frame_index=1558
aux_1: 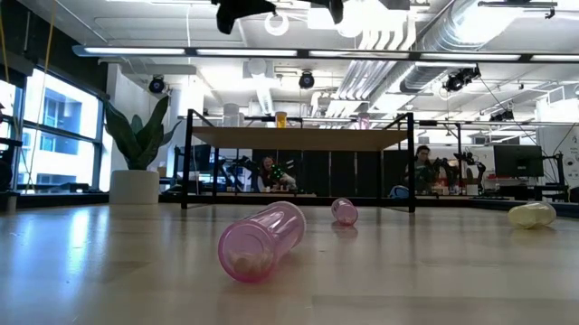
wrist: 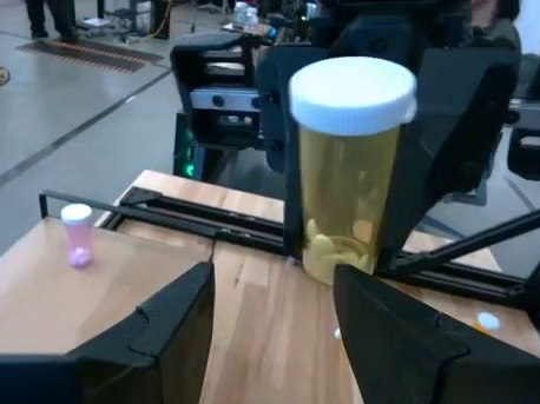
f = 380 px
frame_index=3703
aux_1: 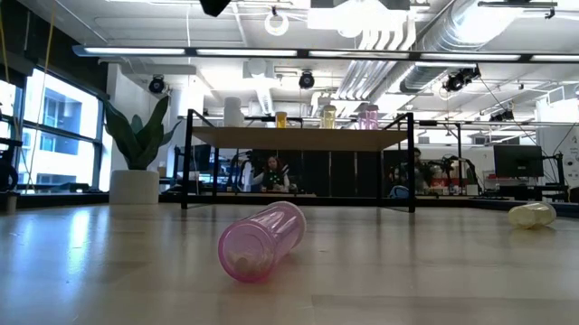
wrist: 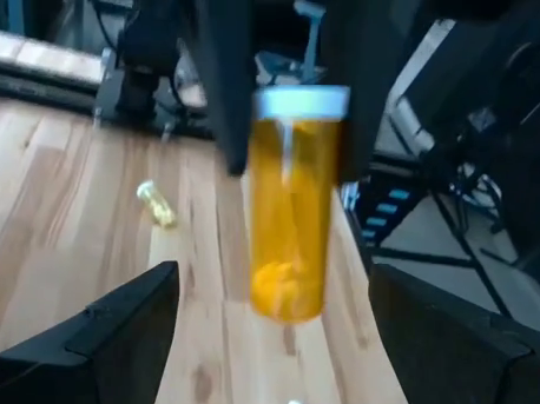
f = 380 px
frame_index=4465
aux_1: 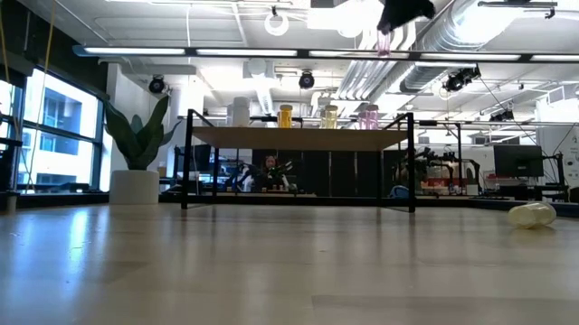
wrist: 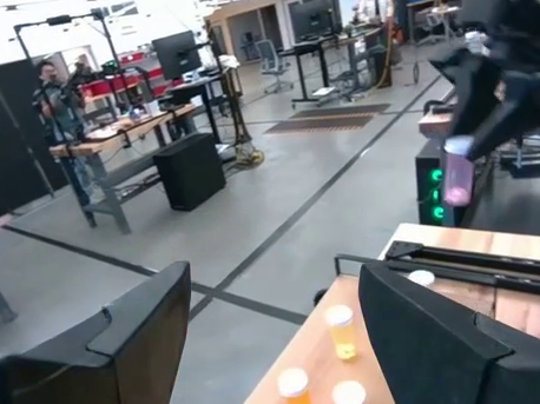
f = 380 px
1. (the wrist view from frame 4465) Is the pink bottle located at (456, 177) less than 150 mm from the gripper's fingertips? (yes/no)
no
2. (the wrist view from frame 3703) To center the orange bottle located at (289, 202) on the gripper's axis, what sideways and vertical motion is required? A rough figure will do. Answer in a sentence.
Slide 1 mm to the right and 24 mm up.
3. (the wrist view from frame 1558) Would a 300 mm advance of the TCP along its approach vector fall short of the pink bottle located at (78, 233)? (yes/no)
no
